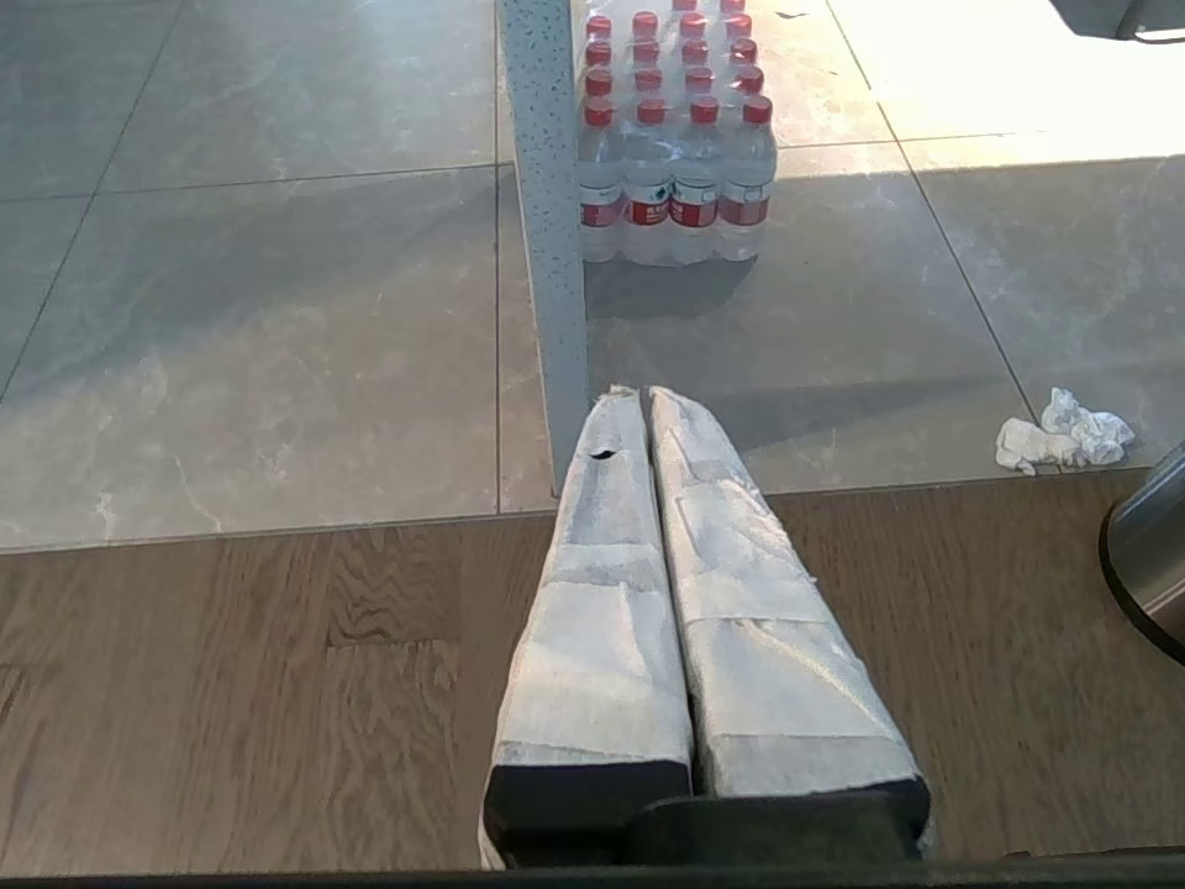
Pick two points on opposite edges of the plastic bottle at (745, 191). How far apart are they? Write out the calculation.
Physical size ≈ 20.9 cm
Edge pixels: (735, 261), (759, 96)
Apparent size = √((759 − 735)² + (261 − 96)²) = 167 px
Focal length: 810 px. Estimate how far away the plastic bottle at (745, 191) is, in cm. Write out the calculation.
Depth = focal length × physical size / apparent size = 810 × 20.9 / 167 = 101.4 cm
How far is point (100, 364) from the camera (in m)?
1.026
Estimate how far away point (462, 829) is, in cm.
68.6
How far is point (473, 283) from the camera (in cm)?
108.8
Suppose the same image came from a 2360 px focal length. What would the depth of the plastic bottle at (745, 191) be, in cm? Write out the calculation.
Depth = focal length × physical size / apparent size = 2360 × 20.9 / 167 = 295.4 cm
